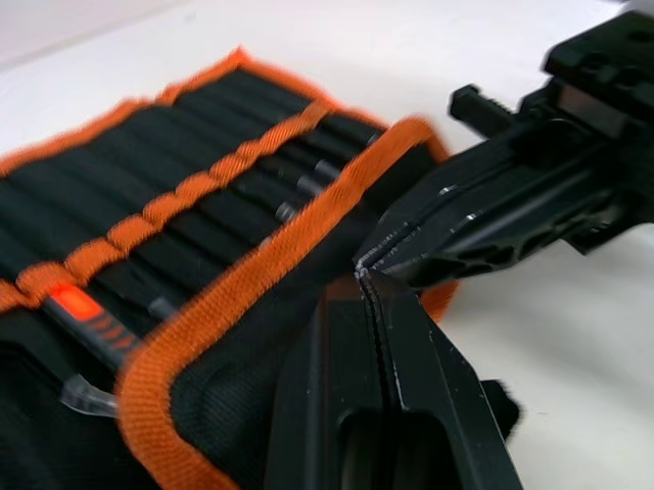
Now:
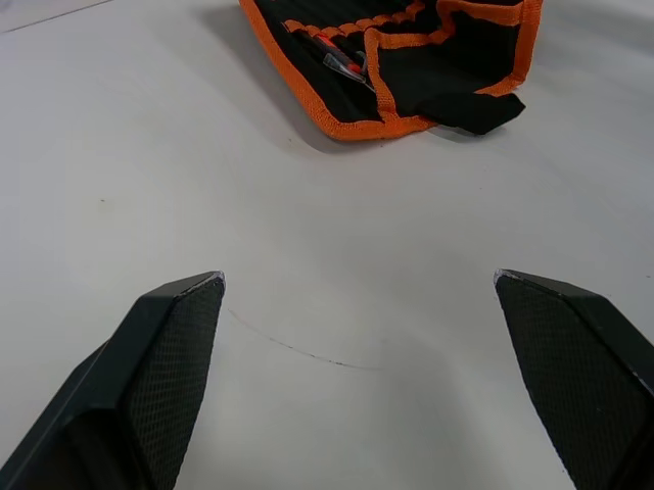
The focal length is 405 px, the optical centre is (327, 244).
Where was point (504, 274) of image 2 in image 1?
on the gripper
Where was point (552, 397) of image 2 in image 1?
on the gripper
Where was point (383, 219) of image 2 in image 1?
out of view
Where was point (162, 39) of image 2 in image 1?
out of view
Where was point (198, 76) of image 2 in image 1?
out of view
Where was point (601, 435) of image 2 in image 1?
on the gripper
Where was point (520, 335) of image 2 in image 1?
on the gripper
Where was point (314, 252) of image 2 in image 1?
out of view
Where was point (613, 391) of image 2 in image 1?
on the gripper
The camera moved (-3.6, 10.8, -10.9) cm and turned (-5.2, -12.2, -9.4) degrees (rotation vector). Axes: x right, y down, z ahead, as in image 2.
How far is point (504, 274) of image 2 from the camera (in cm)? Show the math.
In image 1: it moves with the camera, so can't triangulate
Depth ≈ 9.9 cm
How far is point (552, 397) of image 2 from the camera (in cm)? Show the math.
In image 1: it moves with the camera, so can't triangulate
Depth ≈ 7.8 cm
